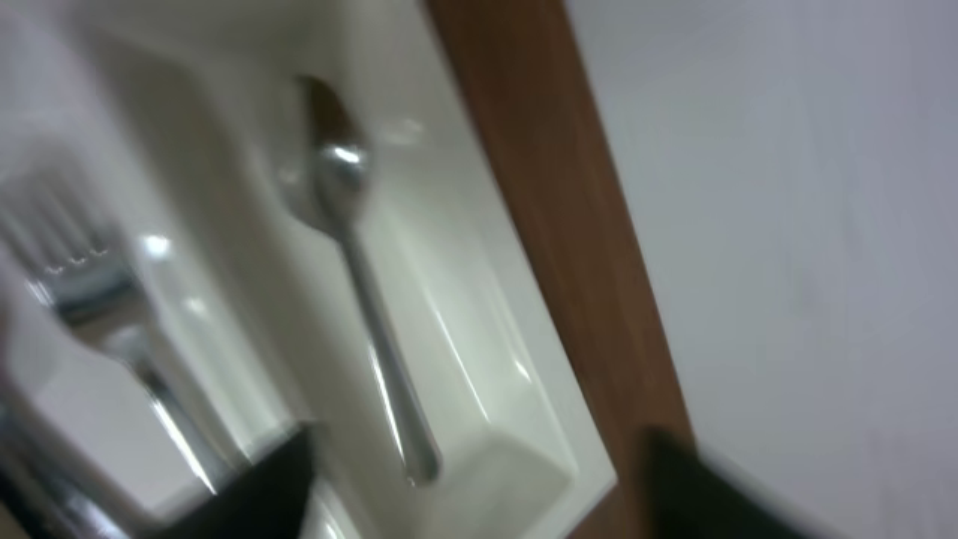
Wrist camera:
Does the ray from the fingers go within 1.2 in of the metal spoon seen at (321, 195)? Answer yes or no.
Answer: no
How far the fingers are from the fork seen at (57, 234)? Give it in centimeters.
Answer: 16.8 cm
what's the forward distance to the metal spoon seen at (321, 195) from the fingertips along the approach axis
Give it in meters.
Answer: 0.139 m
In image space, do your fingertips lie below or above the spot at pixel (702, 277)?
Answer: below
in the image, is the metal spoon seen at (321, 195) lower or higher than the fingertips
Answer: higher
